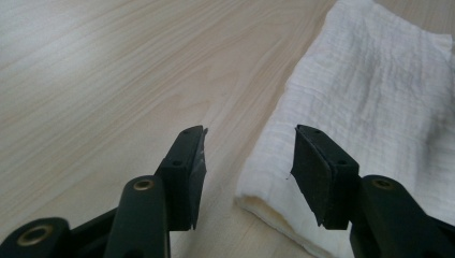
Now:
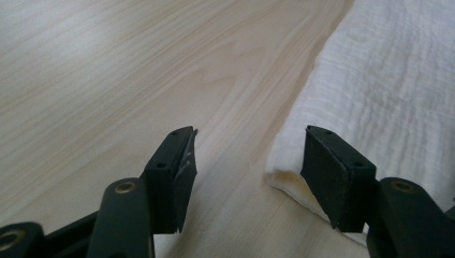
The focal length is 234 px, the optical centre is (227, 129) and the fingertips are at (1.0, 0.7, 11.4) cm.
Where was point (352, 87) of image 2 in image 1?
[317, 111]
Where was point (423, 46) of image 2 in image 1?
[383, 70]
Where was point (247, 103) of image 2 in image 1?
[220, 127]
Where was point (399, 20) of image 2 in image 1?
[362, 46]
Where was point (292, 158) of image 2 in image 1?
[258, 183]
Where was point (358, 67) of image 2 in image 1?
[324, 91]
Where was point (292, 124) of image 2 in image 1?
[260, 148]
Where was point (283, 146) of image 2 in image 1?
[251, 171]
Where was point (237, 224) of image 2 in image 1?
[208, 247]
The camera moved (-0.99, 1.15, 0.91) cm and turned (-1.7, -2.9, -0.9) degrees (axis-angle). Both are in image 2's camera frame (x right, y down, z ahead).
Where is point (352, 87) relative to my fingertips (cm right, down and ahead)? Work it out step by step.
Match in image 1: (317, 111)
Lens distortion: small
Corrected for the turn = (317, 111) rotated by (1.7, 2.9, 0.9) degrees = (331, 105)
Parallax in x = 331 − 352 = -21 px
Pixels from centre = 331 − 227 = 104 px
Depth = (focal length × move right − pixels from centre × move ahead) / parallax = (234 × (-0.99) − 104 × 0.91) / (-21) = (-231.66 − 94.64) / (-21) = -326.3 / (-21) = 15.5 cm
Right of the camera = (x − centre x) × depth / focal length = (352 − 227) × 15.5 / 234 = 8.3 cm
Down from the camera = (y − centre y) × depth / focal length = (87 − 129) × 15.5 / 234 = -2.8 cm
Offset = (right, down, depth) − fingertips = (8.3, -2.8, 15.5) − (1.0, 0.7, 11.4) = (7.3, -3.5, 4.1) cm
Would closing now pinch that exact spot? no
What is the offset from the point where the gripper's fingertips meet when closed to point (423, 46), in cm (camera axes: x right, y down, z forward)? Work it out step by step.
Match in image 1: (383, 70)
Lens distortion: small
Corrected for the turn = (383, 70) rotated by (1.7, 2.9, 0.9) degrees = (403, 63)
Parallax in x = 403 − 423 = -20 px
Pixels from centre = 403 − 227 = 176 px
Depth = (focal length × move right − pixels from centre × move ahead) / parallax = (234 × (-0.99) − 176 × 0.91) / (-20) = (-231.66 − 160.16) / (-20) = -391.82 / (-20) = 19.6 cm
Right of the camera ≈ 16.6 cm
Down from the camera ≈ -7.0 cm
Offset = (right, down, depth) − fingertips = (16.6, -7.0, 19.6) − (1.0, 0.7, 11.4) = (15.6, -7.7, 8.2) cm
Would closing now pinch that exact spot? no
